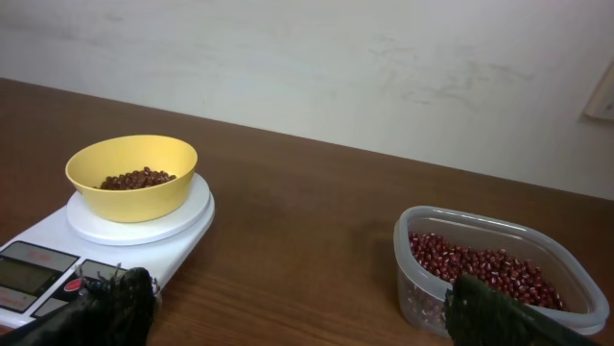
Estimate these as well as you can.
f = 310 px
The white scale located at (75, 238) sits 295 mm from the camera.
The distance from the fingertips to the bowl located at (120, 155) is 341 mm.
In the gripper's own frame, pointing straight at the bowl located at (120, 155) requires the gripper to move down.
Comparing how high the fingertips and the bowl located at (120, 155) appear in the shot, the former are lower.
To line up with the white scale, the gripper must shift left.
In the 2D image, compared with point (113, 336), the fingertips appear higher.
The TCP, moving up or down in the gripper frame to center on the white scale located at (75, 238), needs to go 109 mm down.
